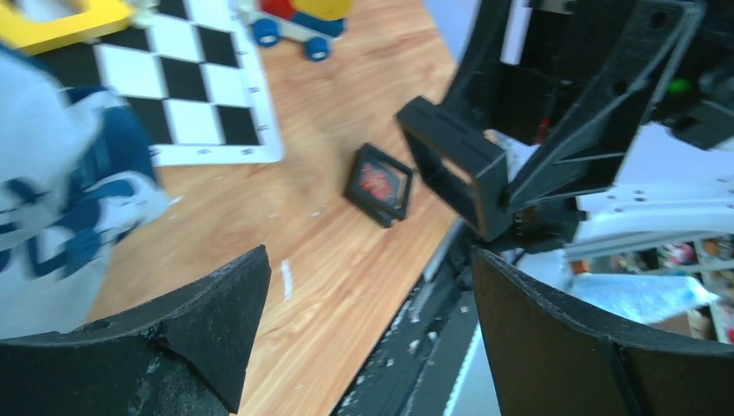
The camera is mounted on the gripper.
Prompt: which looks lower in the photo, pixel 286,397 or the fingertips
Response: pixel 286,397

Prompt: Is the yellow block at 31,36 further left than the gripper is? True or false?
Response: true

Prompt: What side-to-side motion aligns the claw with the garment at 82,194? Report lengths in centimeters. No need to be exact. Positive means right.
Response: -14

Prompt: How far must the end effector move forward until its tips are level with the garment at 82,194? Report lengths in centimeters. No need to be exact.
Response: 4

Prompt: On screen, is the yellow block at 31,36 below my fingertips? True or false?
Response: false

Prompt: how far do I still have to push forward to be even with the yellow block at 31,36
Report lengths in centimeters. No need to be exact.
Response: 13

